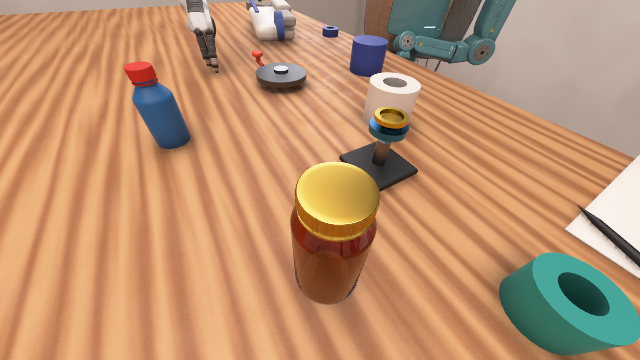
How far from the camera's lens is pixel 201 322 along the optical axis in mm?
210

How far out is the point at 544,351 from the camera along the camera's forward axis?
8.05 inches

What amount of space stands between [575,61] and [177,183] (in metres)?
2.05

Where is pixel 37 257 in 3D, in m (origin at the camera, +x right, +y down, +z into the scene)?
(-0.299, 0.082, 0.245)

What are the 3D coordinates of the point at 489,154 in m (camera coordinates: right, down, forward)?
(0.293, -0.044, 0.400)

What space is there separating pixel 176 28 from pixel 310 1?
180.5 cm

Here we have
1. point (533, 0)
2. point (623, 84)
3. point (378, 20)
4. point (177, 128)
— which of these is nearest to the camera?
point (177, 128)

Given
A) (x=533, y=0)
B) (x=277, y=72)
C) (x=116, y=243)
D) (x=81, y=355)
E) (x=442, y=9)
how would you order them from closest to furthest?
1. (x=81, y=355)
2. (x=116, y=243)
3. (x=277, y=72)
4. (x=442, y=9)
5. (x=533, y=0)

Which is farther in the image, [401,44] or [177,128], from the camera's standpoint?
[401,44]

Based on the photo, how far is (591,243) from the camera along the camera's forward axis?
0.919ft

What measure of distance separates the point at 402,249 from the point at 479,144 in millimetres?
285

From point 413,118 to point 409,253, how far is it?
31.0 cm

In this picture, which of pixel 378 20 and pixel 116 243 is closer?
pixel 116 243

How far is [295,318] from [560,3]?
6.789 ft

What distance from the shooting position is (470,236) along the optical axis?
11.17 inches

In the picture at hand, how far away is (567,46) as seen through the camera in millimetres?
1329

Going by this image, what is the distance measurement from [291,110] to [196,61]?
379 mm

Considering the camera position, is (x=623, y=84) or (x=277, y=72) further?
(x=623, y=84)

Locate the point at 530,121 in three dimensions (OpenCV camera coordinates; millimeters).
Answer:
(441, -122, 484)

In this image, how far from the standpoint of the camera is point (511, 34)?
59.77 inches

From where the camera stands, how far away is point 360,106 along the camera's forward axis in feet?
1.64

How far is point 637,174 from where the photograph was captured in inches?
14.70

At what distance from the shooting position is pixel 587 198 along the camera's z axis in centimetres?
33.6
